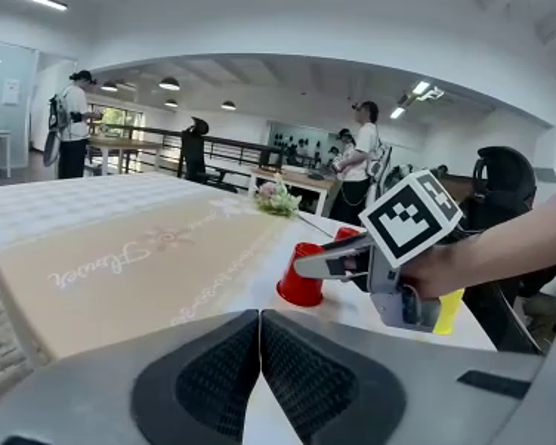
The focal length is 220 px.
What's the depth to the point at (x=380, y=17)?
1752 mm

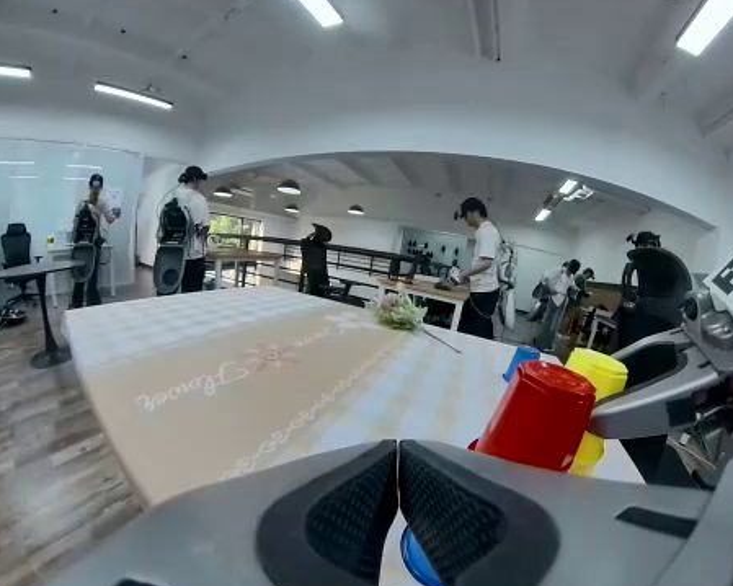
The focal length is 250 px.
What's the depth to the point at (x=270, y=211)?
4992 mm

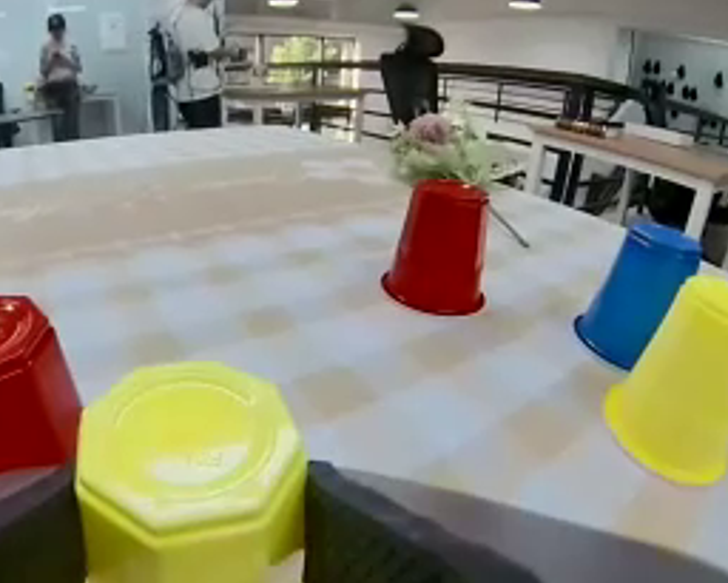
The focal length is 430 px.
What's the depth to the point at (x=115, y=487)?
77 mm

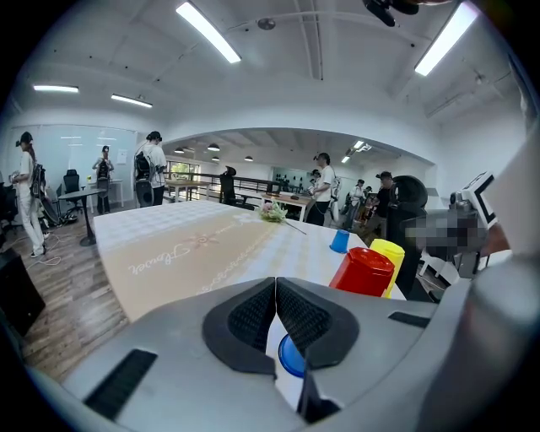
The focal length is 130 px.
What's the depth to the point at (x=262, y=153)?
4333 mm

